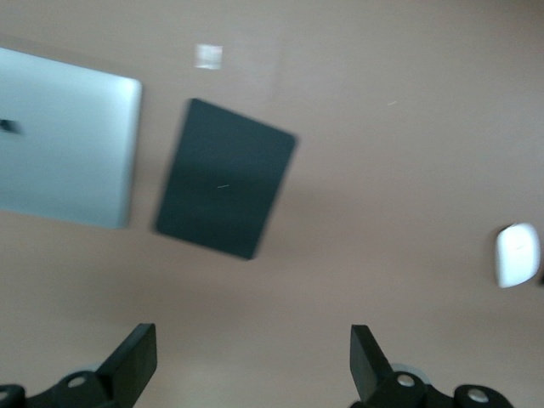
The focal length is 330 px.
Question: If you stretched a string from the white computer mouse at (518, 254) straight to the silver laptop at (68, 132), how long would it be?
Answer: 720 mm

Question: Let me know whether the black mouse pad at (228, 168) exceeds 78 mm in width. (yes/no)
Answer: yes

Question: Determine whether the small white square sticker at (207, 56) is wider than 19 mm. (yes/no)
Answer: yes

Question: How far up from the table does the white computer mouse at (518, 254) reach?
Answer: 16 mm

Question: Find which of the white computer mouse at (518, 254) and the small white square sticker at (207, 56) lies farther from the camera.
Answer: the white computer mouse

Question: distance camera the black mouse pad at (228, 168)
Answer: 481 mm

